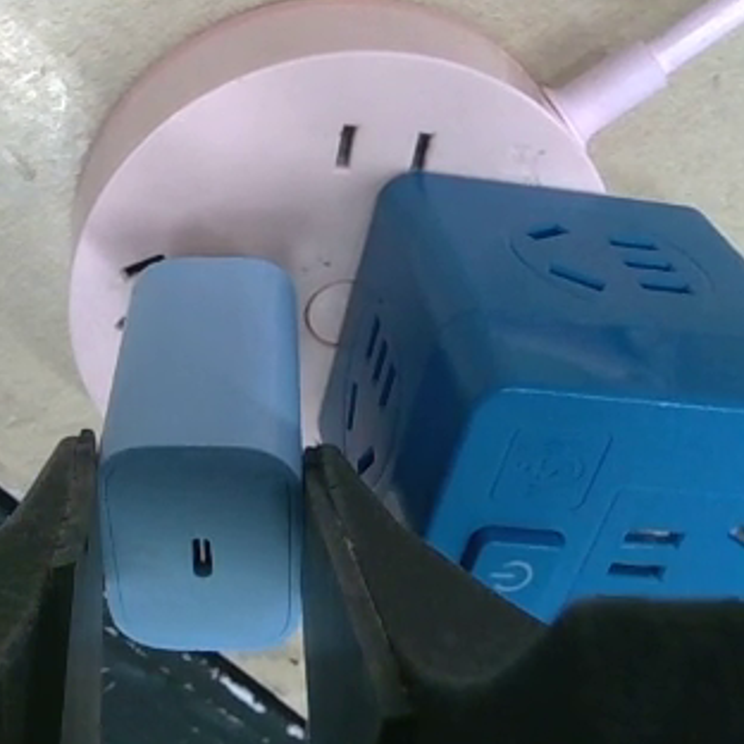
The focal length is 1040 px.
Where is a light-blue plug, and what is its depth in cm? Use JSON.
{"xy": [208, 370], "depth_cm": 14.2}
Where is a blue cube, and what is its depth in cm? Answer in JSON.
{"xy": [602, 382], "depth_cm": 12.7}
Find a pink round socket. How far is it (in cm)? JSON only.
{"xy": [244, 120], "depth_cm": 16.7}
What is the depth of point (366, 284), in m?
0.177
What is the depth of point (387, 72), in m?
0.164
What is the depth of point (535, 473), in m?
0.131
